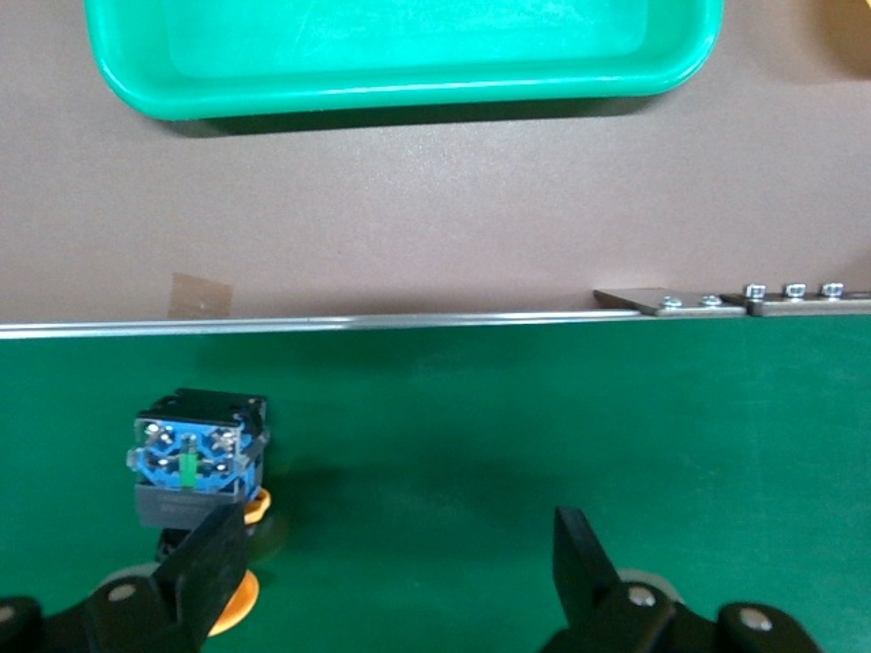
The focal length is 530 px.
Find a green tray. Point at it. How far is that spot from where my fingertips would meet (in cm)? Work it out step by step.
Where the fingertips would meet: pixel (404, 520), depth ≈ 16.4 cm
Green tray: pixel (183, 60), depth ≈ 23.2 cm
Forward = object depth - fingertip depth = 23.2 - 16.4 = 6.8 cm
Right of the fingertips ≈ -10.3 cm
Down from the fingertips ≈ -17.9 cm
Straight-line distance = √(forward² + right² + down²) = √(6.8² + (-10.3)² + (-17.9)²) = 21.7 cm
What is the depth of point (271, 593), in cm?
20.5
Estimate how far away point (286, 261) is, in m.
0.251
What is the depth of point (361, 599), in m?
0.206
